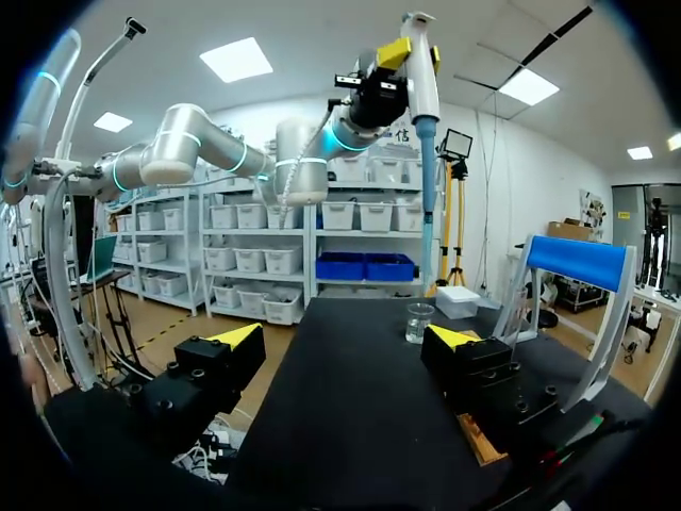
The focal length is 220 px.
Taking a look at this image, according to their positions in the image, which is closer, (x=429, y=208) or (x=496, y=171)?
(x=429, y=208)

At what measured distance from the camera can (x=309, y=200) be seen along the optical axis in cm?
40.3

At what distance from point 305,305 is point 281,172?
5.868 feet

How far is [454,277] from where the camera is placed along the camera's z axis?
6.531ft

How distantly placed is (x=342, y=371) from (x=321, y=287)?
6.271 ft

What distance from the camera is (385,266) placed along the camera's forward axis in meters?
1.851

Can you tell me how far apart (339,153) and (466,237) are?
2427 millimetres

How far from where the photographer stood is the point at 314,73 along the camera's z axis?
6.137 ft

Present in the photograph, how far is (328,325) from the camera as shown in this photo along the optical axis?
0.591 m

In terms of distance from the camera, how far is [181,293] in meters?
2.313

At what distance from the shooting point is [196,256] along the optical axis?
8.085ft

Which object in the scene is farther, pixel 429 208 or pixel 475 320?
pixel 475 320

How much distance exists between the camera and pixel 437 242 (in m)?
2.315

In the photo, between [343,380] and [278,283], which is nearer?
[343,380]

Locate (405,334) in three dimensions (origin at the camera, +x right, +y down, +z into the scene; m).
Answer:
(0.154, 0.219, 0.525)

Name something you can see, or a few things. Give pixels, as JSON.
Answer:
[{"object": "beaker", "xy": [418, 323]}]

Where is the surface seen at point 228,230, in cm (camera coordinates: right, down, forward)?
(-112.5, -17.1, 195.5)

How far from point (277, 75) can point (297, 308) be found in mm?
2463
